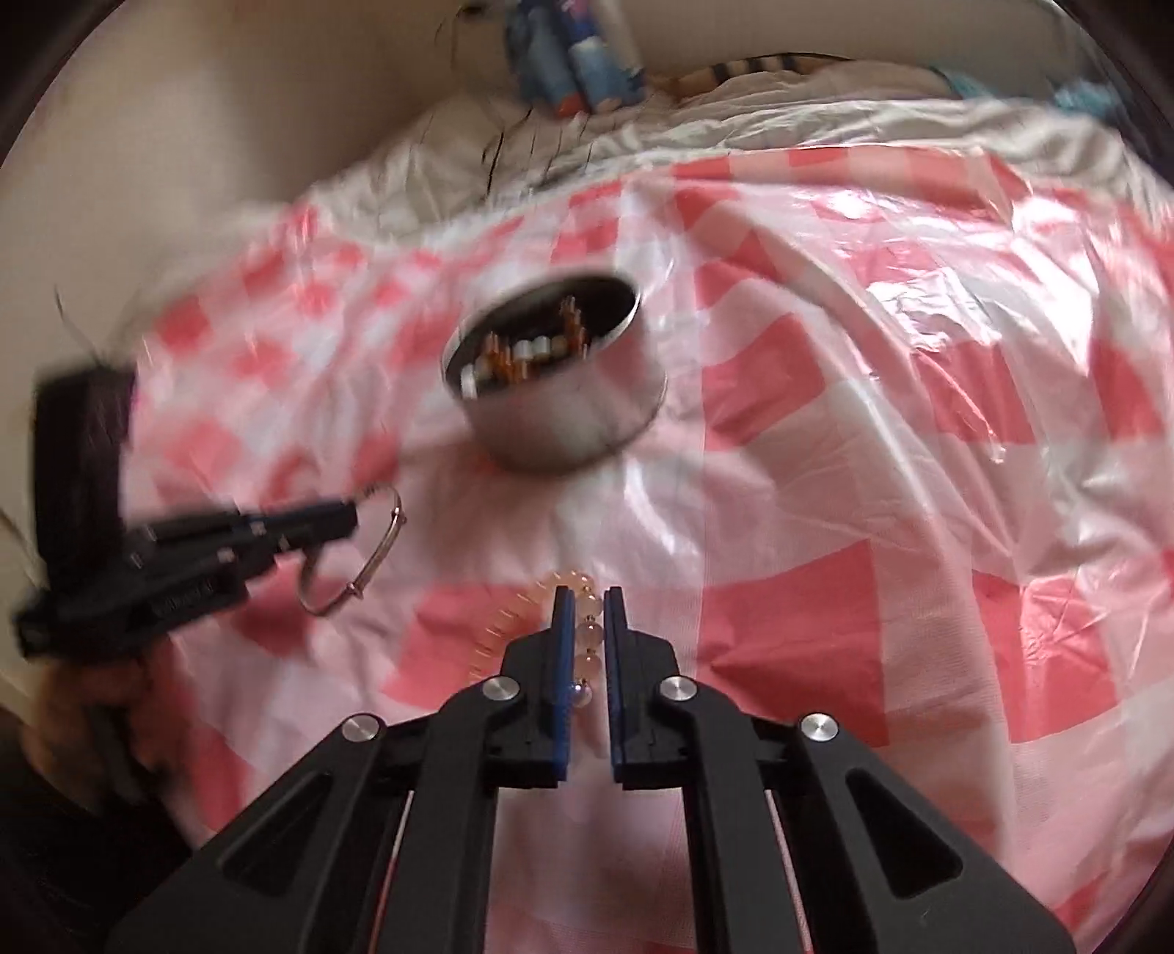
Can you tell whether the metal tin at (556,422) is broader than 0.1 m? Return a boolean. false
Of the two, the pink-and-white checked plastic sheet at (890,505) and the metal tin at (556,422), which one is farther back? the metal tin
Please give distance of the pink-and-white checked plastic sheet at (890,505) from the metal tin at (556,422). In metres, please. 0.125 m
